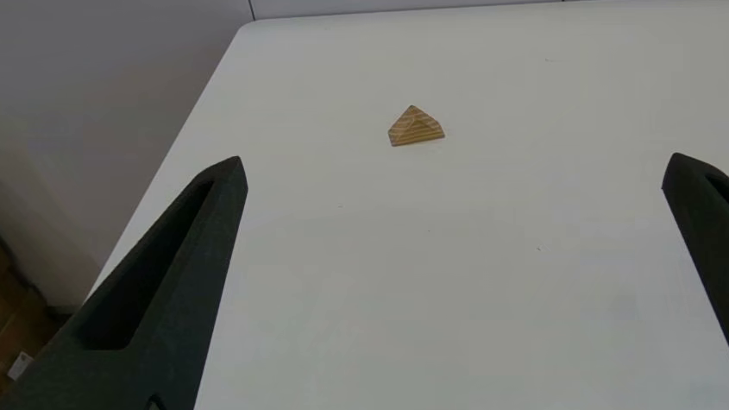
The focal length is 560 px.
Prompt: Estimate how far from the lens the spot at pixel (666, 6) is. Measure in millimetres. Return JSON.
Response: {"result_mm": 649}

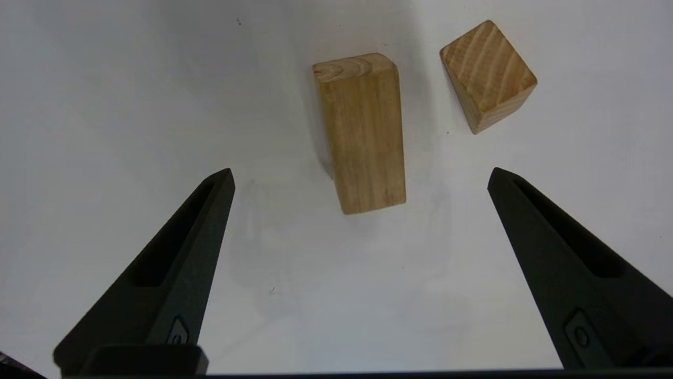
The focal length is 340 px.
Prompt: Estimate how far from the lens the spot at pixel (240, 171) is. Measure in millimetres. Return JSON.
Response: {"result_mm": 167}

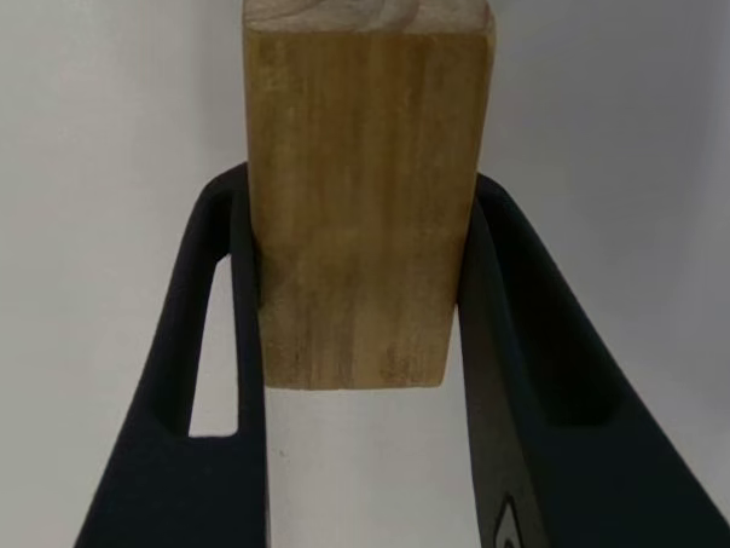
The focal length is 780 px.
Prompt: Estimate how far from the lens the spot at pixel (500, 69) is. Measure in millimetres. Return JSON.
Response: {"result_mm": 137}

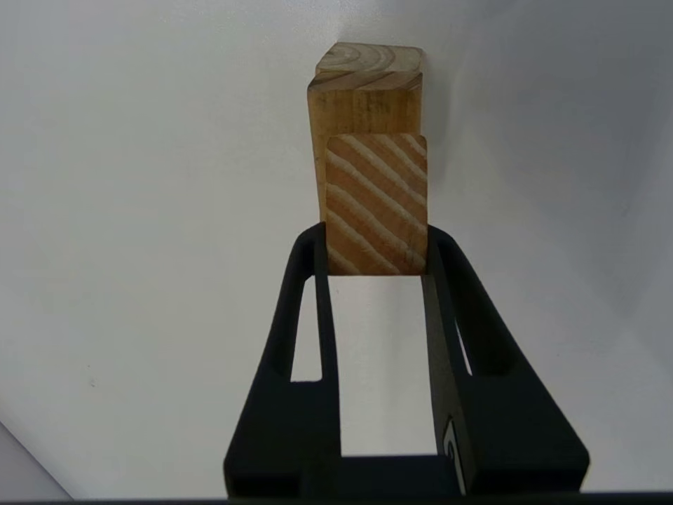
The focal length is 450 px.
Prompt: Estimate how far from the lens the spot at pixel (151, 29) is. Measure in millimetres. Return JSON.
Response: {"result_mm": 161}

